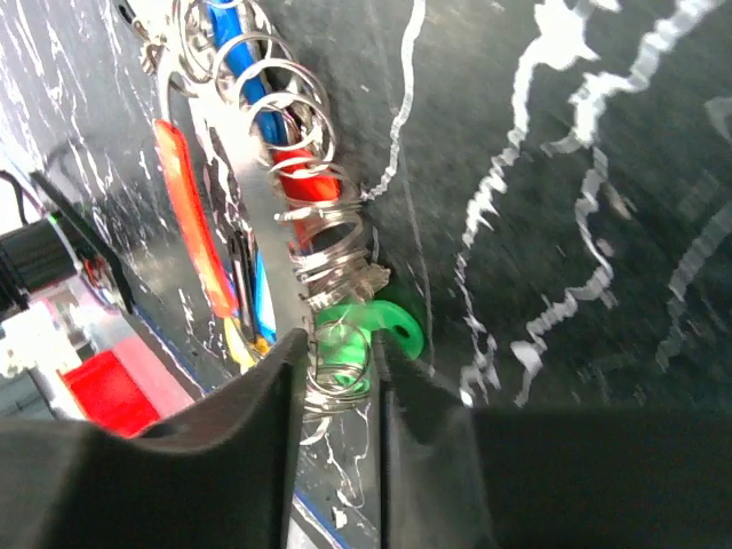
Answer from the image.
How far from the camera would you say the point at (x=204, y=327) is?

approximately 12.1 in

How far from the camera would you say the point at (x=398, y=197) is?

approximately 4.9 in

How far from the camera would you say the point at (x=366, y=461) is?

approximately 8.6 in

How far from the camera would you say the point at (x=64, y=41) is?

approximately 9.9 in

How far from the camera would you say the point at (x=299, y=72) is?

approximately 4.9 in

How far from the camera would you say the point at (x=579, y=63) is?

approximately 3.1 in

